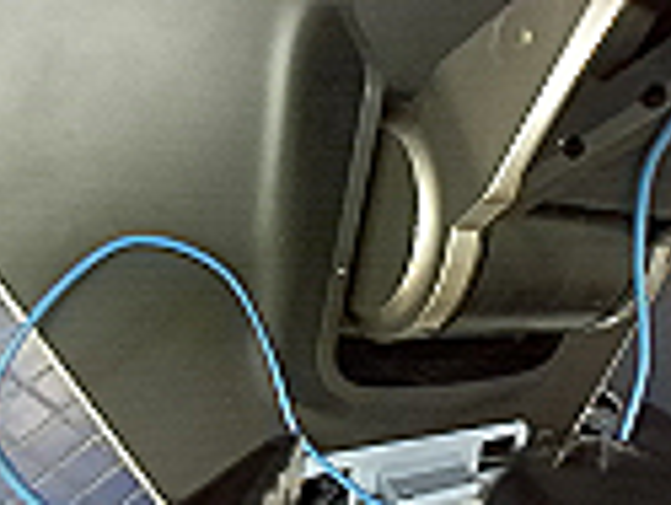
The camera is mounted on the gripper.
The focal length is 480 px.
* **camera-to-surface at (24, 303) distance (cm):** 21.5
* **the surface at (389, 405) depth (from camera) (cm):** 29.1
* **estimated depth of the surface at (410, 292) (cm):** 22.1
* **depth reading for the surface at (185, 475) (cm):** 26.6
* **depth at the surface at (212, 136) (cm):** 25.0
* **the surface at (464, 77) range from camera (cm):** 21.0
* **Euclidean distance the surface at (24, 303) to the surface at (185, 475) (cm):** 12.5
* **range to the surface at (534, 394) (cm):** 38.6
